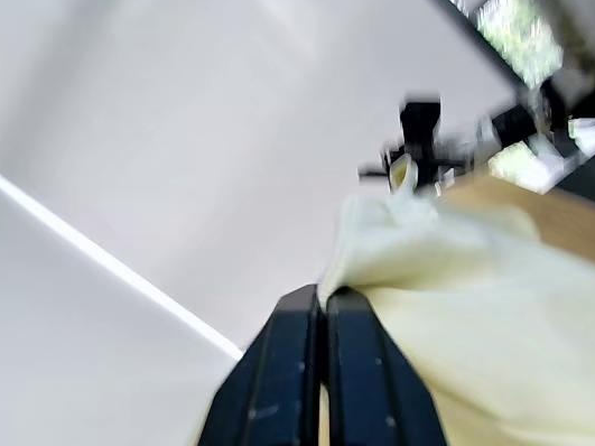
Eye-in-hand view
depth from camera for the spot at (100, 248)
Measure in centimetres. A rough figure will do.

98

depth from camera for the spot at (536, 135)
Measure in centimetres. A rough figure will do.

43

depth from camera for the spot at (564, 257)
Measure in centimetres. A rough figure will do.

15

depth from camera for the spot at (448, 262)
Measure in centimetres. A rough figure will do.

12

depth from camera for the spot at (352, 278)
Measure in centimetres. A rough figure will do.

9

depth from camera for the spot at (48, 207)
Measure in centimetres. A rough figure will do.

97

